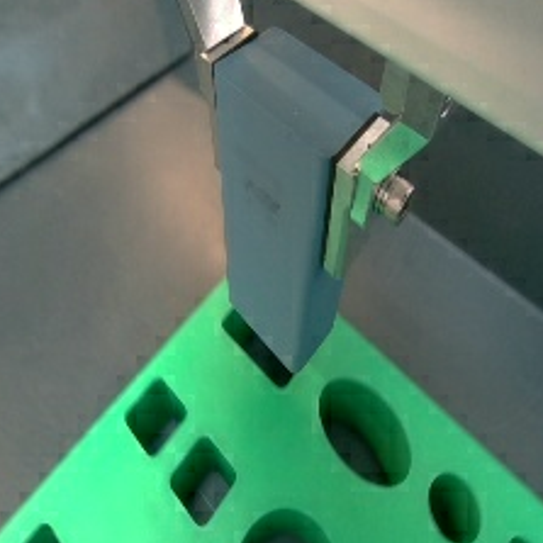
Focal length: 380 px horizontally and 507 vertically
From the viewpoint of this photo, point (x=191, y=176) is 37.2 cm away.
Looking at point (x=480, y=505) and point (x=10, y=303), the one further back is point (x=10, y=303).
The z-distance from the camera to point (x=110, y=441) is 20.5 cm.
